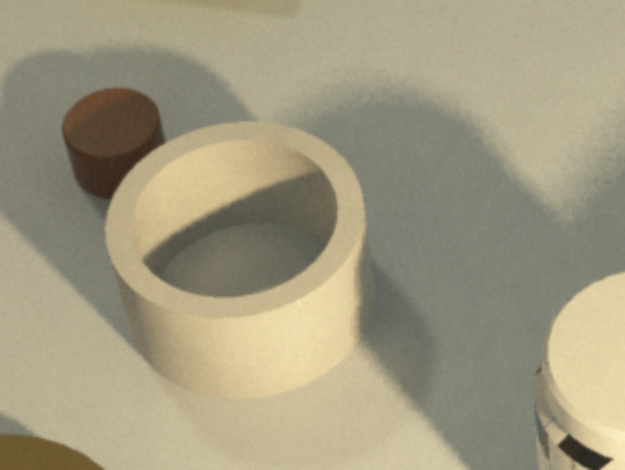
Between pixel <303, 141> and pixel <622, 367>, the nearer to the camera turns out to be pixel <622, 367>.
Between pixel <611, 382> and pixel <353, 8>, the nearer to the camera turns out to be pixel <611, 382>.
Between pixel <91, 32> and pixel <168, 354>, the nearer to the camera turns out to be pixel <168, 354>.
